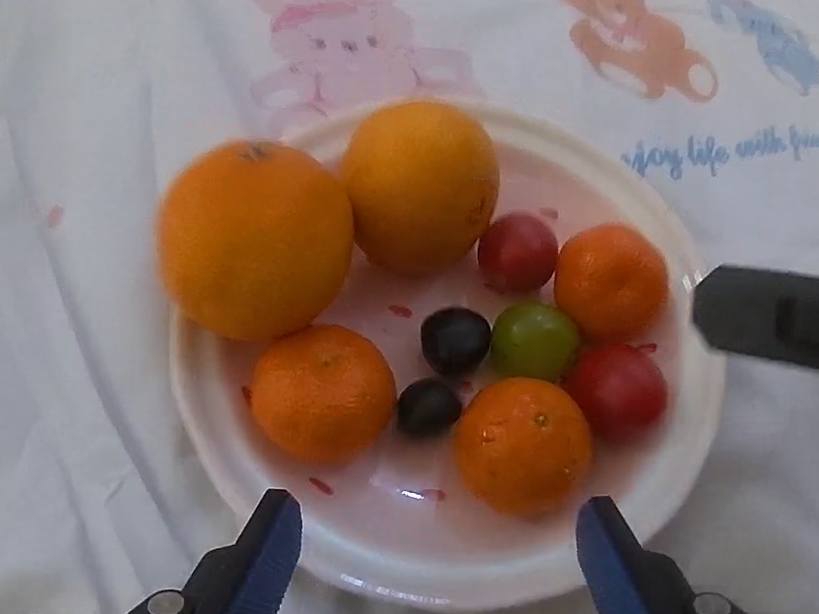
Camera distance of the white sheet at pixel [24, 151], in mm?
About 174mm
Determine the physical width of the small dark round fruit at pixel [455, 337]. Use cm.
About 2.3cm
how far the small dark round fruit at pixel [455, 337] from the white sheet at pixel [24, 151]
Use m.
About 0.225m
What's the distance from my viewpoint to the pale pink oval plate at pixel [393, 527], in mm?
About 160mm
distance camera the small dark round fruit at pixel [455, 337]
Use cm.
About 17.5cm
